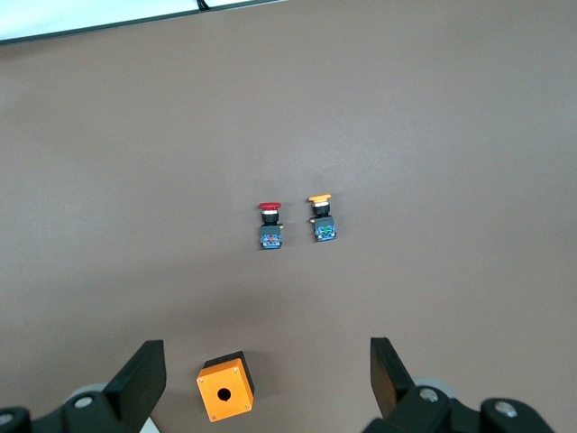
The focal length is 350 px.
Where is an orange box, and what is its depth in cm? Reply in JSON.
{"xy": [223, 381], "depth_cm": 56.3}
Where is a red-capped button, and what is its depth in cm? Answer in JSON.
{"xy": [267, 207], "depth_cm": 59.0}
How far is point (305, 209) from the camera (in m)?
0.617
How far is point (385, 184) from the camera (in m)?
0.617
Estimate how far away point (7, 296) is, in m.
0.613
